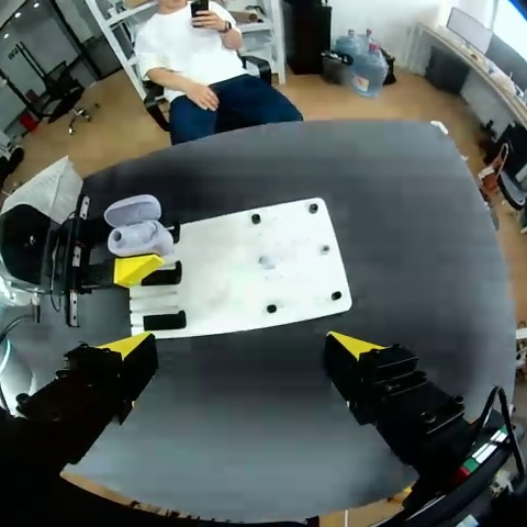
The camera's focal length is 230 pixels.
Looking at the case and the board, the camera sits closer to the case.
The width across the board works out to 21.8 centimeters.
